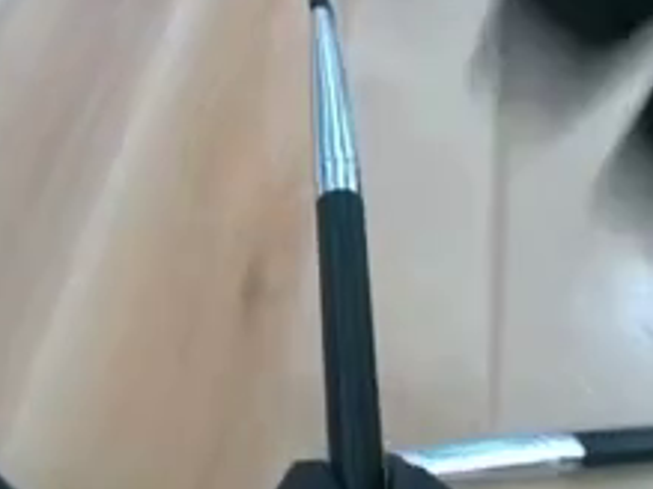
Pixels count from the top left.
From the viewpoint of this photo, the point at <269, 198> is 21 cm away.
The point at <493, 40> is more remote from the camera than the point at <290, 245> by 8 cm.
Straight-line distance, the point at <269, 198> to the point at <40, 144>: 5 cm.
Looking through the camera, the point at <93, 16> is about 22 cm away.
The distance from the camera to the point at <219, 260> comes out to 19 cm.
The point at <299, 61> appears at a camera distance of 24 cm.
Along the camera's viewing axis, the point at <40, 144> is 19 cm out.
